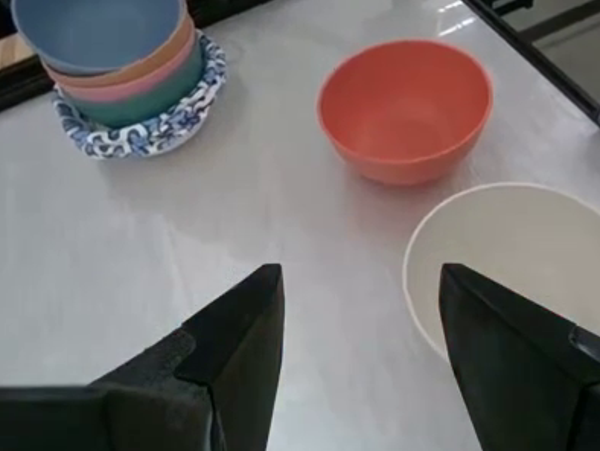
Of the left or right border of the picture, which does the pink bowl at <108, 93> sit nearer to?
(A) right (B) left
(B)
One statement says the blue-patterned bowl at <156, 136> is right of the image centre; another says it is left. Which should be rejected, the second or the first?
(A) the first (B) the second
(A)
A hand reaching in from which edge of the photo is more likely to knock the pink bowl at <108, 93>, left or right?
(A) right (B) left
(B)
